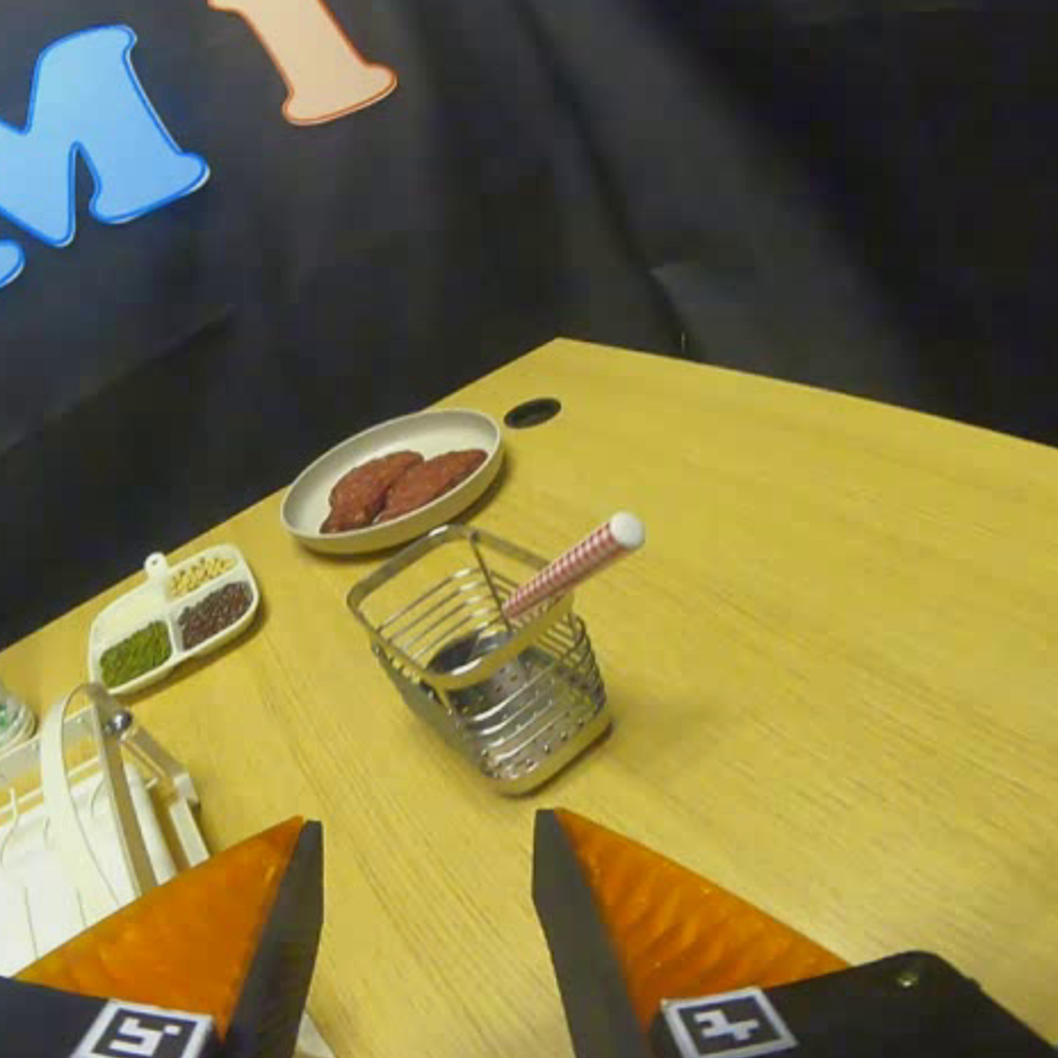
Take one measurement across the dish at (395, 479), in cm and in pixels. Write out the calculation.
Physical size ≈ 20.3 cm
Opposite edges: (291, 533), (501, 428)
Apparent size = √((501 − 291)² + (533 − 428)²) = 235 px
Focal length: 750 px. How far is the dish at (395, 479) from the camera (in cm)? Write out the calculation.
Distance = focal length × physical size ÷ apparent size = 750 × 20.3 ÷ 235 = 64.8 cm
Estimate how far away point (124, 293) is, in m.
0.745
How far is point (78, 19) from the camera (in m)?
0.607
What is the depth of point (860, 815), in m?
0.216
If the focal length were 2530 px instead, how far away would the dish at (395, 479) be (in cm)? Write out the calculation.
Distance = focal length × physical size ÷ apparent size = 2530 × 20.3 ÷ 235 = 218.5 cm
